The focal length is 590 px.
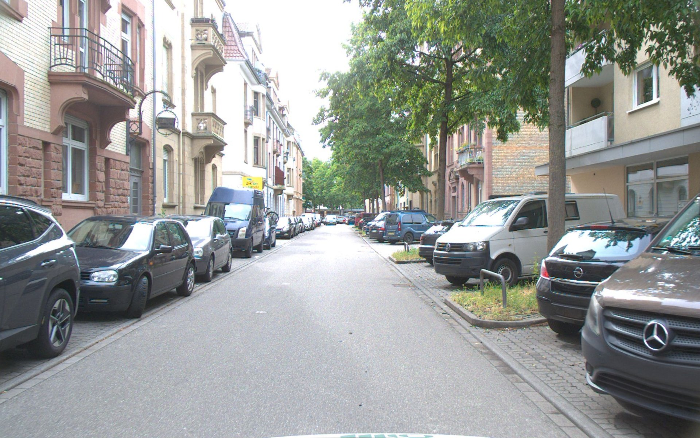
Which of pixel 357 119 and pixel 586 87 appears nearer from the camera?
pixel 586 87

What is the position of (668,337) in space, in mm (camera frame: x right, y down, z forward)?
(2094, 780, 3947)

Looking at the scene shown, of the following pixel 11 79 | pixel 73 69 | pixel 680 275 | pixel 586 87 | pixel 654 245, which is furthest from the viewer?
pixel 586 87

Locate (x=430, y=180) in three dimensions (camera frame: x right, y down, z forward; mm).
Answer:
(6890, -3106, 54222)

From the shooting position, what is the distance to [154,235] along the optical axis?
959cm

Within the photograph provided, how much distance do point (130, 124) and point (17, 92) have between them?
6307 mm

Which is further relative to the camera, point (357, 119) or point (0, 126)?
point (357, 119)

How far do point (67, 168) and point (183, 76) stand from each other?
33.8 ft

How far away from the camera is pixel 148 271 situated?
9098 mm

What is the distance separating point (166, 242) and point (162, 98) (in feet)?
41.4

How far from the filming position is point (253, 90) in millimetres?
44338

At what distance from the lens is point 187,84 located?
24.3m

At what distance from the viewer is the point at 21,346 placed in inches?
234

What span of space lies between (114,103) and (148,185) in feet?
16.4

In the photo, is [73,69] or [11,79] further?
[73,69]

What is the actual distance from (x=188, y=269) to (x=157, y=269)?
5.45ft

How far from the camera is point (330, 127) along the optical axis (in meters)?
48.0

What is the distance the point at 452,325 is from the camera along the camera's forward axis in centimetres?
863

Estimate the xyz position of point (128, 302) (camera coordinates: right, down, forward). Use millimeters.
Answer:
(-3288, 1203, 8512)

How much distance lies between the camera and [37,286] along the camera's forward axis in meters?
5.79

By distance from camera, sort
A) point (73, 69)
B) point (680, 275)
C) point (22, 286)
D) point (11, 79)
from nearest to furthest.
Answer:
point (680, 275), point (22, 286), point (11, 79), point (73, 69)

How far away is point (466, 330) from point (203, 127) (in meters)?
19.3

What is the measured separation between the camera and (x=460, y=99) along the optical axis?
2579 centimetres
